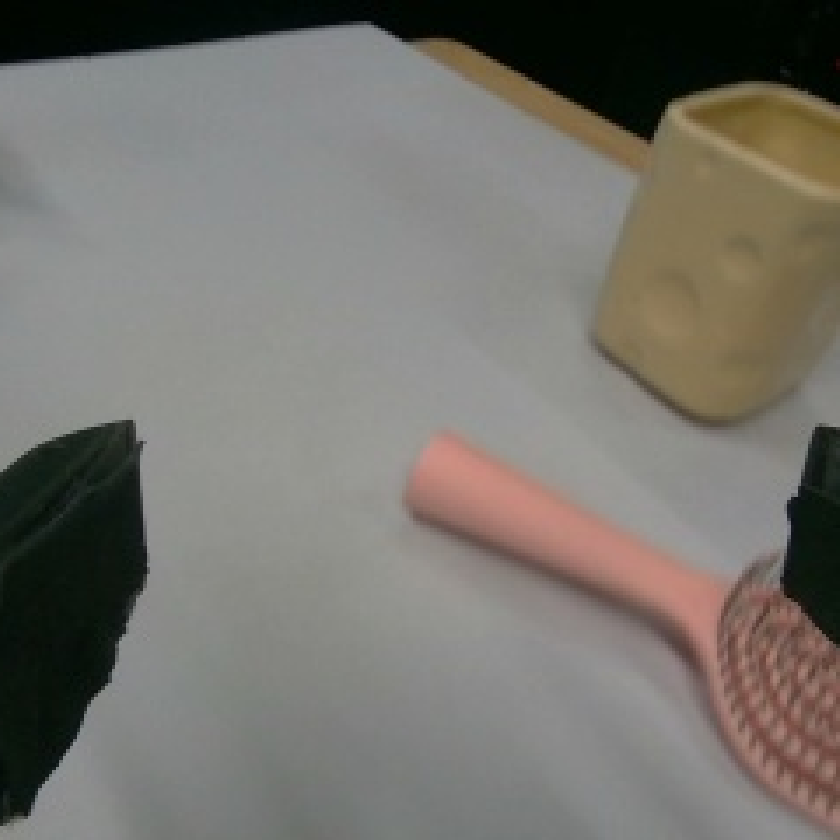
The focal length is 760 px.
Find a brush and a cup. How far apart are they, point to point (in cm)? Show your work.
Brush: pixel (628, 561), depth ≈ 24.2 cm
Cup: pixel (757, 246), depth ≈ 26.9 cm
Offset in the image plane ≈ 12.0 cm
Depth offset = 26.9 − 24.2 = 2.7 cm
Total distance = √(offset in the image plane² + depth offset²) = √(12.0² + 2.7²) = 12.3 cm
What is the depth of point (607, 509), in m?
0.288
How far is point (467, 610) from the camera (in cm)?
24.9
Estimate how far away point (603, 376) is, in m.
0.346
